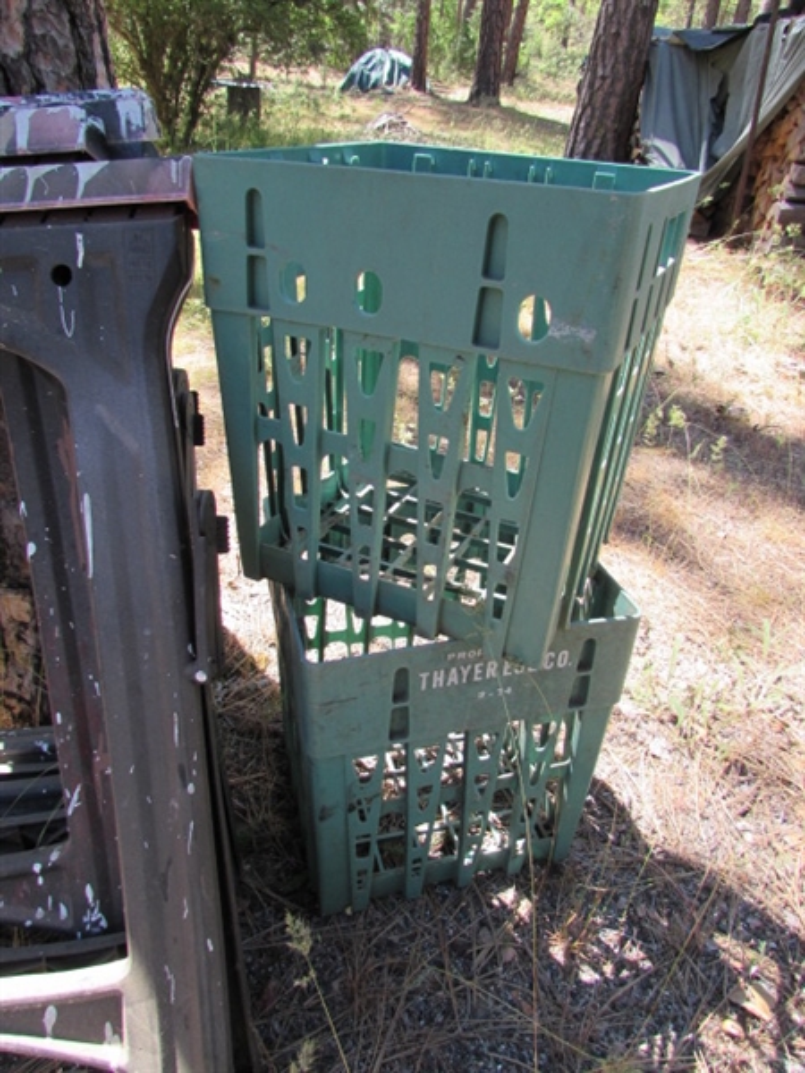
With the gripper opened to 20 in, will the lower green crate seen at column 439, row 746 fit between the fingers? yes
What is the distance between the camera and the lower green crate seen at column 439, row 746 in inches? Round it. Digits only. 43
